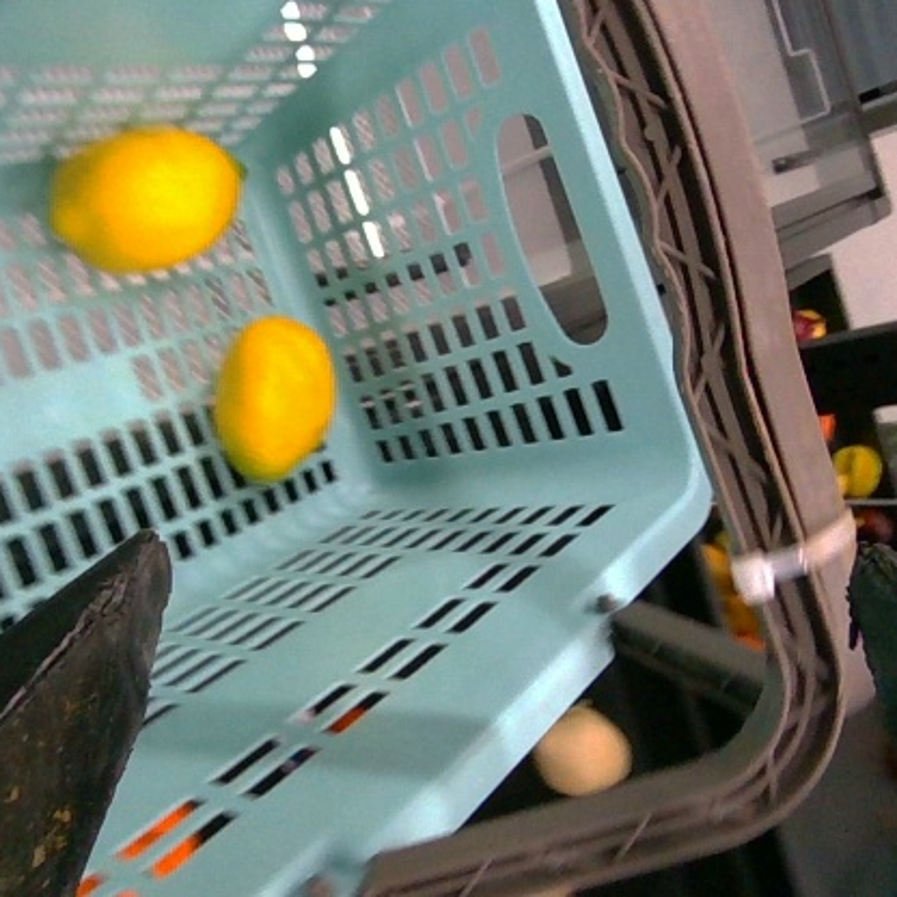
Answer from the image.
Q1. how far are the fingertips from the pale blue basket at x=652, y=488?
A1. about 28.7 cm

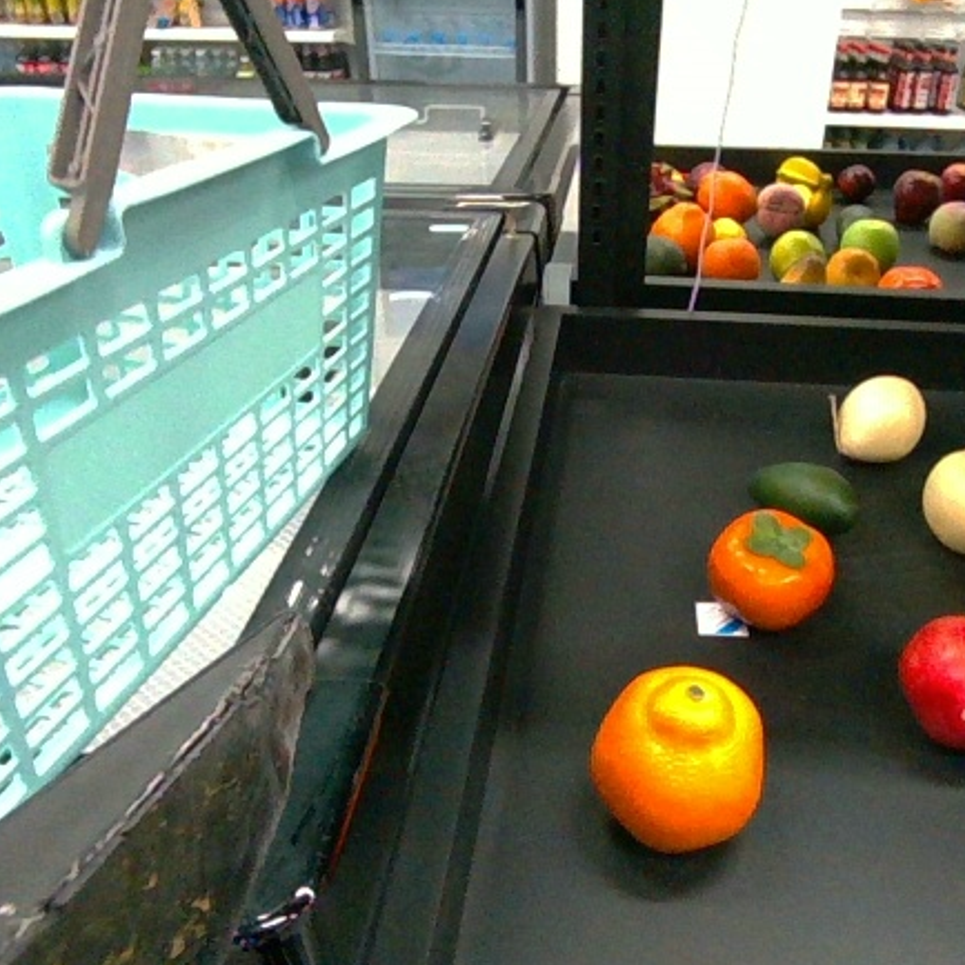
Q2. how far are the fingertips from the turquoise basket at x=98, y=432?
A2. about 25.2 cm

